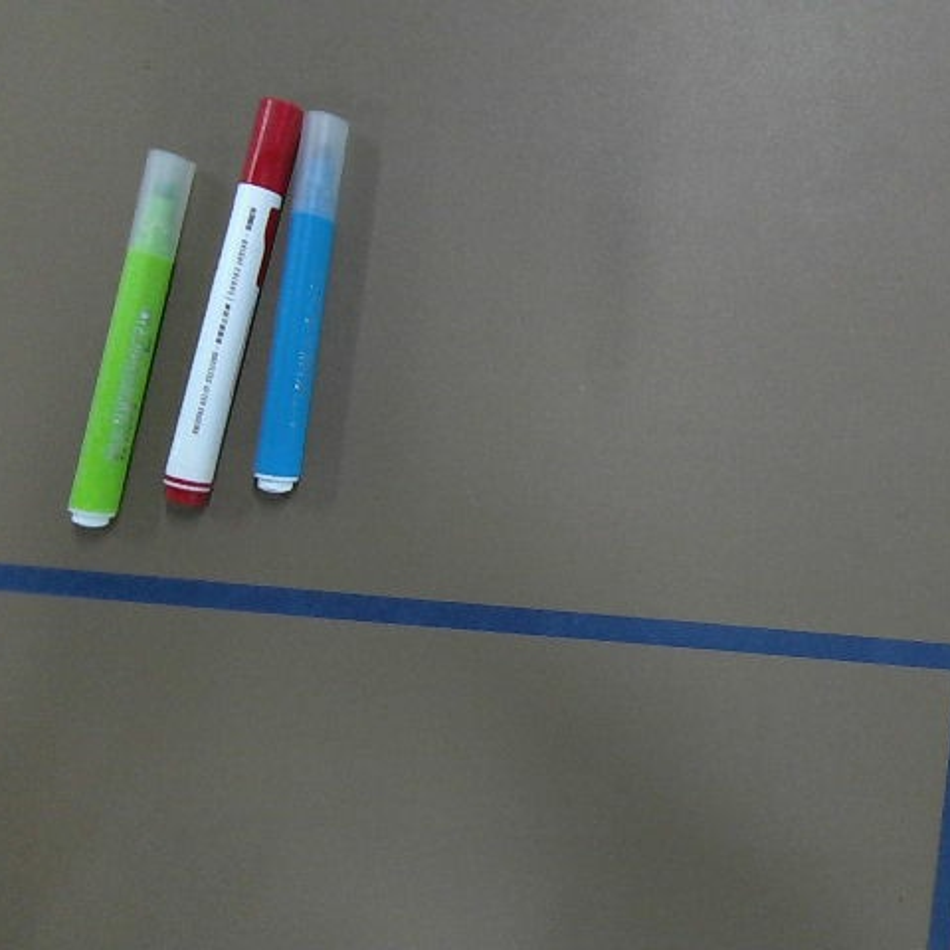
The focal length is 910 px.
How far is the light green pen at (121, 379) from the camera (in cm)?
32.1
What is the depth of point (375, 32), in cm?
33.1
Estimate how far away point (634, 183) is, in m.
0.34
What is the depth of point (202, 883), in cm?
33.6
